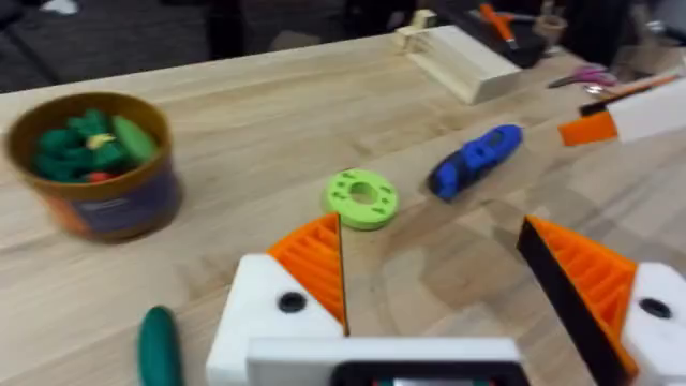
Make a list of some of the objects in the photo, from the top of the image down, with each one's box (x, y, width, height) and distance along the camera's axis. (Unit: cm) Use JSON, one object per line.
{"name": "orange pen", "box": [479, 2, 39, 47], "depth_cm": 80.4}
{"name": "purple scissors", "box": [548, 63, 69, 25], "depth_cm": 84.5}
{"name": "brown bucket", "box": [5, 92, 176, 149], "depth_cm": 37.8}
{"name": "green toy vegetable", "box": [68, 109, 62, 63], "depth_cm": 36.4}
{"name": "green toy vegetable", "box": [113, 116, 45, 49], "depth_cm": 39.0}
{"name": "blue handheld tool", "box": [428, 124, 94, 77], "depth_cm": 51.9}
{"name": "green tape roll", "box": [324, 168, 75, 63], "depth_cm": 49.5}
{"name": "green toy vegetable", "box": [138, 306, 45, 80], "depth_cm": 31.0}

